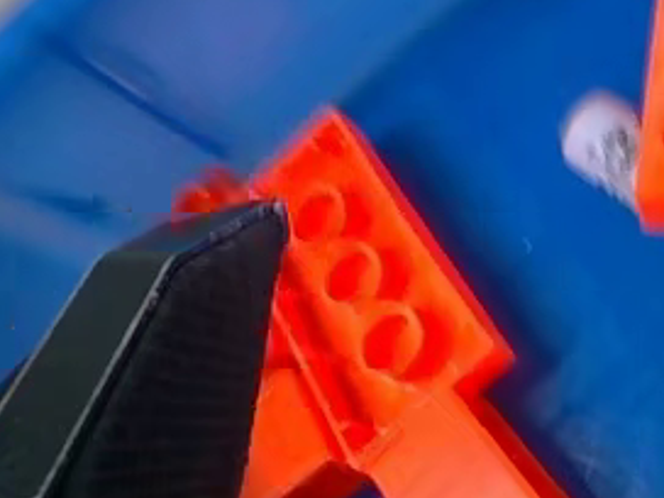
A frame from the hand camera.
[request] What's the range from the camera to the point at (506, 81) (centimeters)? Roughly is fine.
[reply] 18 cm
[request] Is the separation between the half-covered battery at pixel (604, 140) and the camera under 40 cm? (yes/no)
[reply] yes
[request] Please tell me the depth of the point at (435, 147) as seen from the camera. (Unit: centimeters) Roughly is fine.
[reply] 19 cm
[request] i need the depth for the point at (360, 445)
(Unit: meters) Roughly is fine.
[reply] 0.16 m
